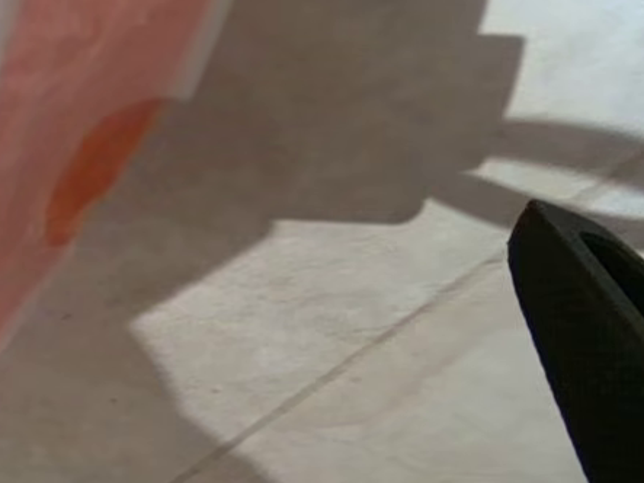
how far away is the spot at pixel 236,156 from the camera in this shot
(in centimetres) Approx. 21 cm
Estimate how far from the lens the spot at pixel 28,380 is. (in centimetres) Approx. 25 cm
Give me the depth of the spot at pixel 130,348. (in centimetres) Approx. 24 cm
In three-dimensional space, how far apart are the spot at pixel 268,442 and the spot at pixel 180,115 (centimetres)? Approx. 12 cm
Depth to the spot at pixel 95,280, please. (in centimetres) Approx. 23 cm
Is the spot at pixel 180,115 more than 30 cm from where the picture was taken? No
